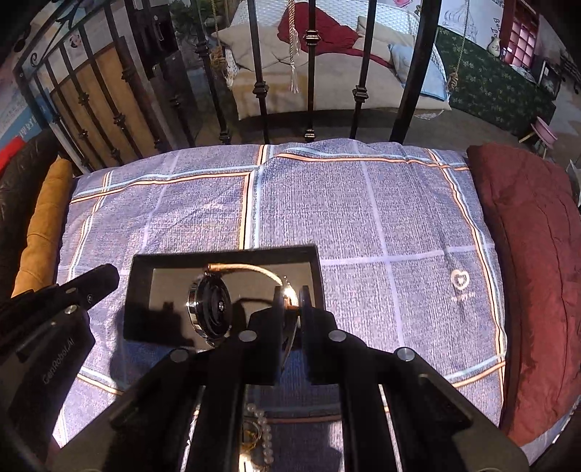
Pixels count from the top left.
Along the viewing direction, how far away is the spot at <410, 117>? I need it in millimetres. about 431 mm
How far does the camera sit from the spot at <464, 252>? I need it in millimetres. about 224 mm
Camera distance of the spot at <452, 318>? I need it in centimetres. about 19.3 cm
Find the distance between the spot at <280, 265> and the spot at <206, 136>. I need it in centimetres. about 119.7 cm
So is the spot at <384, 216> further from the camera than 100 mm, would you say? yes
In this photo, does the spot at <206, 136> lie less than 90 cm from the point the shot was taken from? no
